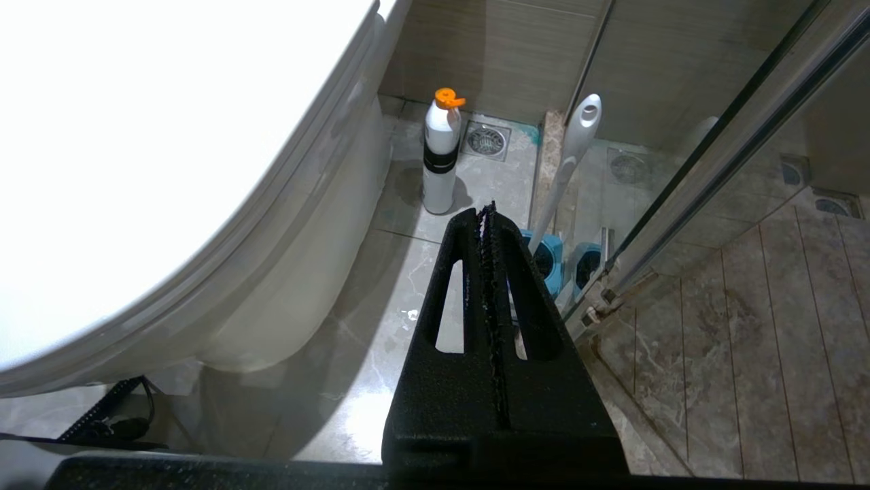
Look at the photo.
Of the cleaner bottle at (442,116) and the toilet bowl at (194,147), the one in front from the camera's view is the toilet bowl.
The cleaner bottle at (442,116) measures 2.2 inches across.
